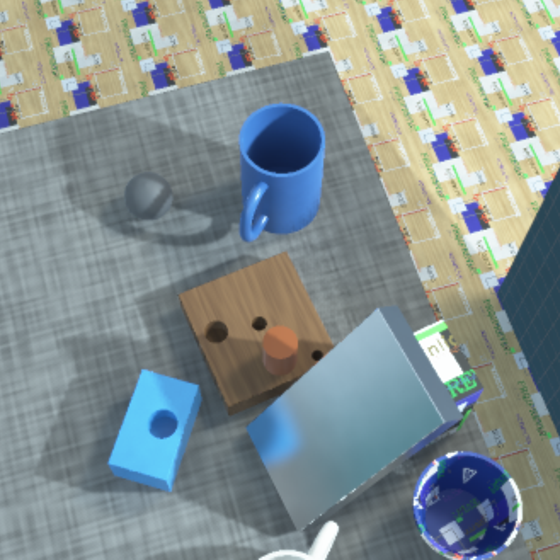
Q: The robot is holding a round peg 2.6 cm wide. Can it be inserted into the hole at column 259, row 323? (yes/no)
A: No.
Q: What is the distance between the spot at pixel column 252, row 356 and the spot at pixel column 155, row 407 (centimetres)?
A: 8.9
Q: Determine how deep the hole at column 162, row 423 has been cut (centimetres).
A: 2.0
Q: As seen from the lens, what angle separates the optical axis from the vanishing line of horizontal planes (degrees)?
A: 66
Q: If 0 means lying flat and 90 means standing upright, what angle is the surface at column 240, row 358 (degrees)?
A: 0
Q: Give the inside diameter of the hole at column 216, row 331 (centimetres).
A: 2.0
